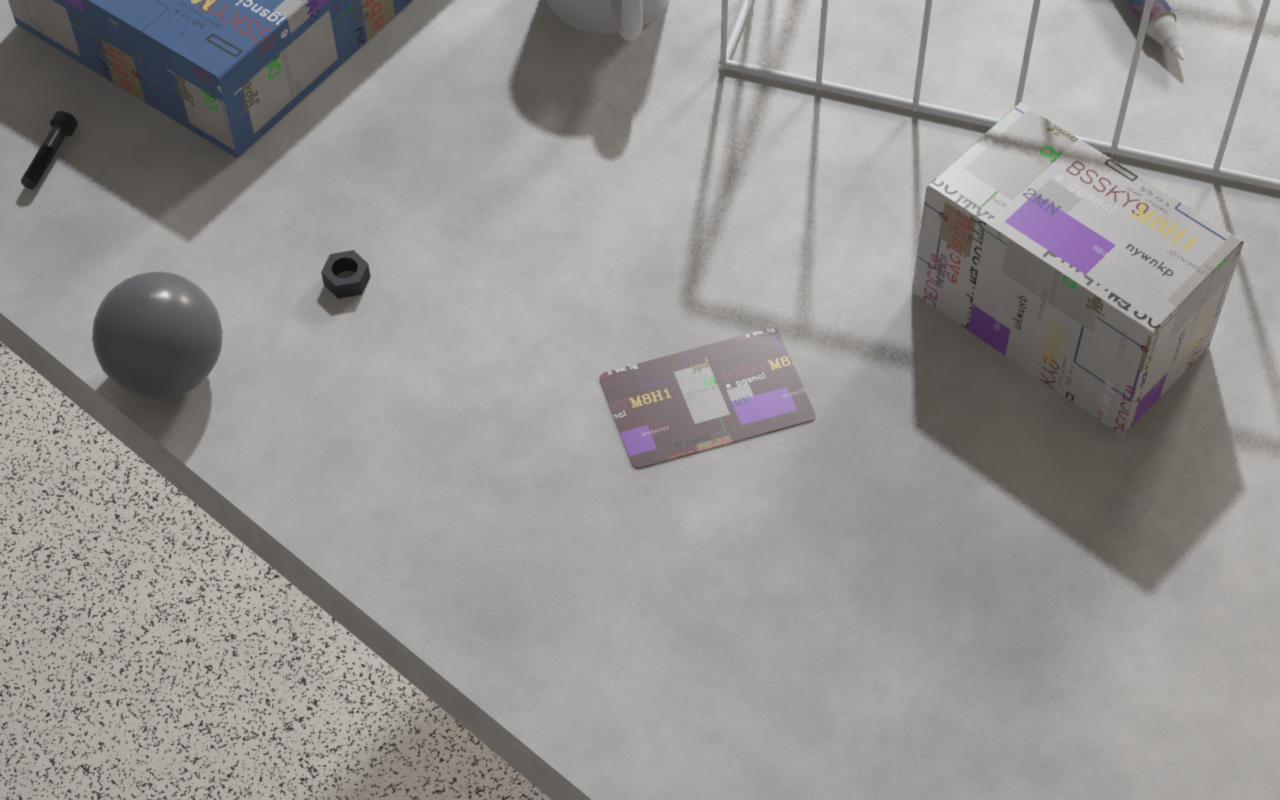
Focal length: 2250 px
Prompt: Out of the card seen at 706,397 and the box seen at 1072,266, which has the greater longest dimension?
Response: The box comes out bigger.

Prompt: 4.5 inches of clearance, enough for the ball seen at 157,335?
Response: yes

Prompt: From this photo, how wide is the box seen at 1072,266?
Response: Close to 3.9 inches.

Prompt: depth from camera for the ball seen at 157,335
Response: The camera is 38.2 inches from the ball seen at 157,335.

Prompt: How far is the box seen at 1072,266 from the nut seen at 342,265?
Response: Estimated: 13.3 inches.

